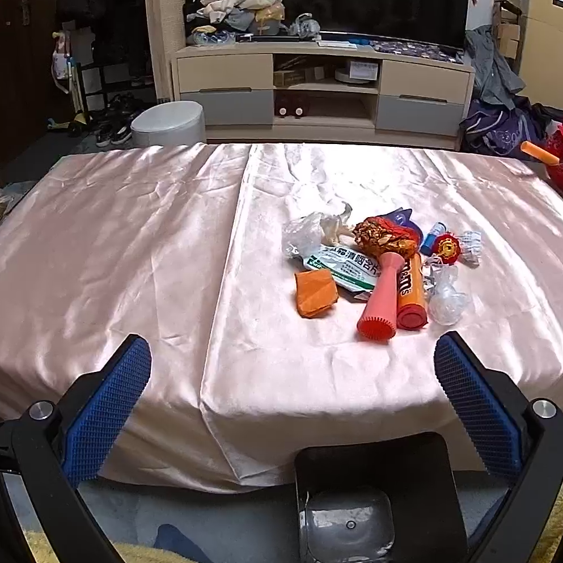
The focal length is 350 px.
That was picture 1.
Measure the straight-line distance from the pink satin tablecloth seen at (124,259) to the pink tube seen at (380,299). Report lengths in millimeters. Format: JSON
{"value_mm": 305}
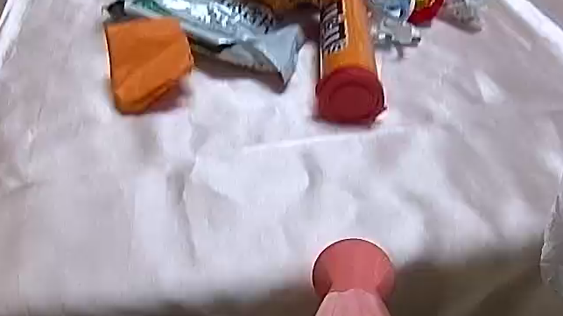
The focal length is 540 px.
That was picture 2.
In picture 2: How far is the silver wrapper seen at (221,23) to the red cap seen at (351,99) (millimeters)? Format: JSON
{"value_mm": 91}
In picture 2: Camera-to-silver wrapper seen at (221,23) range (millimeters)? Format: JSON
{"value_mm": 271}
